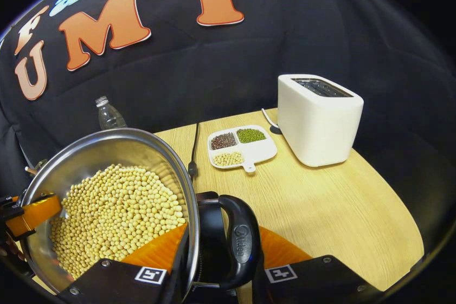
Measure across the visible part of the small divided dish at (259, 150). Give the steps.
True size: about 15.0 cm
Opposite edges: (208, 155), (275, 144)
Apparent size = sqrt((275 - 208)^2 + (155 - 144)^2) = 68 px
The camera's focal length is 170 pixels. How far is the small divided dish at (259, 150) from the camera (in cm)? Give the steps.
Distance = focal length * true size / apparent size = 170 * 15.0 / 68 = 37.5 cm
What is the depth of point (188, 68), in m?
0.515
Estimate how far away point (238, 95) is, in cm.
59.5
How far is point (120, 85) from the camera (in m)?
0.516
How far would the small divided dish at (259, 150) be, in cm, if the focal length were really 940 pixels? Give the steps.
Distance = focal length * true size / apparent size = 940 * 15.0 / 68 = 207.4 cm
